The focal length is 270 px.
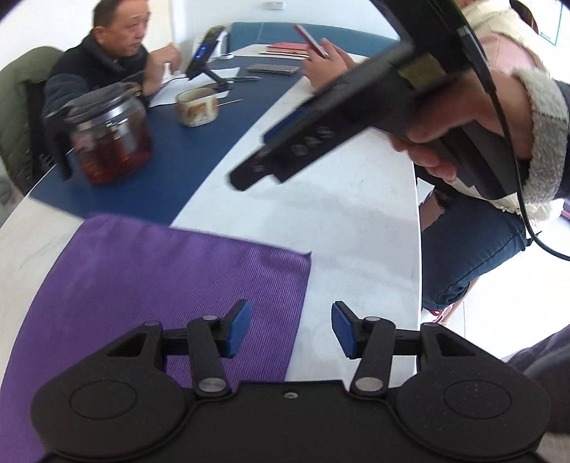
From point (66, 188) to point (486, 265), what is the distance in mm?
896

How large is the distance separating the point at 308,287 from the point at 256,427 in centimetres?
19.4

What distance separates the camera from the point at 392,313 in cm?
22.4

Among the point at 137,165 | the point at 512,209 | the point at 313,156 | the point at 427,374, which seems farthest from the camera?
the point at 512,209

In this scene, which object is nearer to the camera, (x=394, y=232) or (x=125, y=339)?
(x=125, y=339)

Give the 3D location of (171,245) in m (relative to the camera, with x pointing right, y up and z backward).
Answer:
(-0.125, -0.003, -0.261)

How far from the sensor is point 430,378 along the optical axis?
0.058 metres

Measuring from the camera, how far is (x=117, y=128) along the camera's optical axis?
0.879 ft

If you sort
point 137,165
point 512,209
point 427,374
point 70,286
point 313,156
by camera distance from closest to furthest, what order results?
point 427,374, point 313,156, point 70,286, point 137,165, point 512,209

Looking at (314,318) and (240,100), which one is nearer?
(314,318)

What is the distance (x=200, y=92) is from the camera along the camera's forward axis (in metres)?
0.423

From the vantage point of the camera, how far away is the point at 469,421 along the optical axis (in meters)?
0.040

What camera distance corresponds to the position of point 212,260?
0.253m

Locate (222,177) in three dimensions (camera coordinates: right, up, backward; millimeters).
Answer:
(-90, 87, -336)

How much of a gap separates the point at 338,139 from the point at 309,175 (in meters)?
0.233

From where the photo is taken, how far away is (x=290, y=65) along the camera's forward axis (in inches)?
29.46

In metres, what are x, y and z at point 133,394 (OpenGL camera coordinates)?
(-0.039, -0.038, -0.050)

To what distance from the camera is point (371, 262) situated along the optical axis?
0.853 feet

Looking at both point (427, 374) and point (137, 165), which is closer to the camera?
point (427, 374)

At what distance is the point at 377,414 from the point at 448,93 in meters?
0.148

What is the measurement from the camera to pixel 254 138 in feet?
1.326

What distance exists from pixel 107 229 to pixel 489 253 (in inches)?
29.34

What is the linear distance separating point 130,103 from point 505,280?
183.4 centimetres
